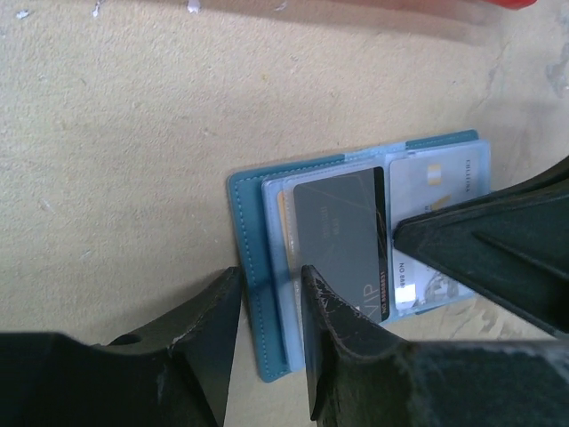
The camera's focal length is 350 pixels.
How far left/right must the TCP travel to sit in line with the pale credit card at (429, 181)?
Right 84 millimetres
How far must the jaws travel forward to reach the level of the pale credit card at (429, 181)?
~56 millimetres
